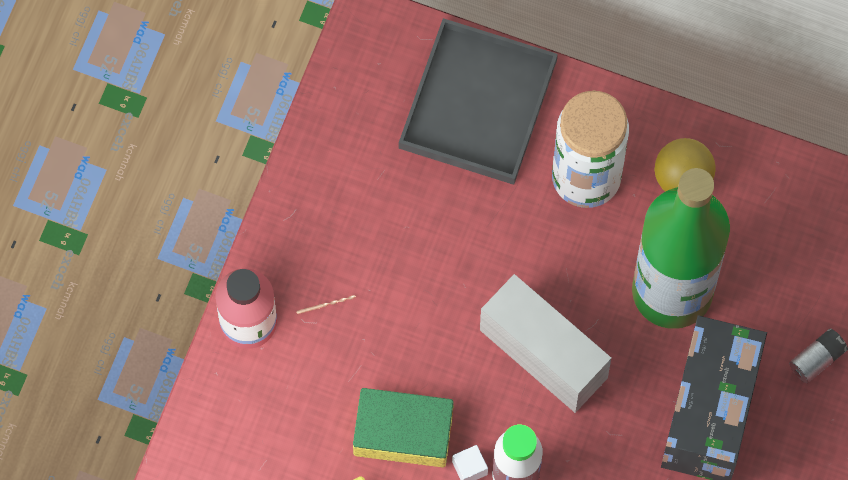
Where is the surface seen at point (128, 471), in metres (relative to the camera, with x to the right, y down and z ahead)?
(-0.340, 0.266, 4.242)

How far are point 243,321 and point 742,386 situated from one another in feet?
1.49

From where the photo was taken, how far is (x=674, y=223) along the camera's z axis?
3211 millimetres

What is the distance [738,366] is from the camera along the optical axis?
333.0cm

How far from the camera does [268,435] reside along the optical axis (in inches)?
133.46

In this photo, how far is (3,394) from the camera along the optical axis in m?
4.27

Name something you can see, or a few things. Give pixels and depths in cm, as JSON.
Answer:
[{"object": "battery", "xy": [818, 356], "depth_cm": 338.8}, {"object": "bottle", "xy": [681, 252], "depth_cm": 323.2}]

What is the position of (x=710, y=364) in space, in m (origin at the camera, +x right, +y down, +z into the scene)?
(0.259, 0.112, 3.330)

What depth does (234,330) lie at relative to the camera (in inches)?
132.55

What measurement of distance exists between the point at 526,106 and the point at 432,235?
0.510ft

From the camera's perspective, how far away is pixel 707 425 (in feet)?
10.87

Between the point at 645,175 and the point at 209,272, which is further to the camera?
the point at 209,272

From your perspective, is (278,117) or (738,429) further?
(278,117)

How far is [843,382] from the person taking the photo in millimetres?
3407

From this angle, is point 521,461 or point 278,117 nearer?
point 521,461

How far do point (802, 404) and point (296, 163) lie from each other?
0.53 m

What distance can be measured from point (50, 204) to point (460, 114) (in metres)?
0.98

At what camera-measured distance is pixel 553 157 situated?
3475mm
